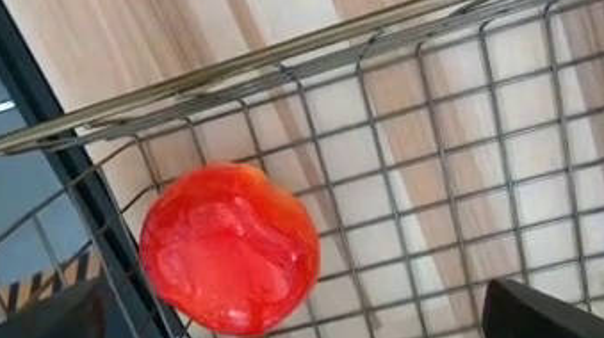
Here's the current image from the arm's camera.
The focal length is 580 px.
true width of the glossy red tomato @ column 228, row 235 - 0.075 metres
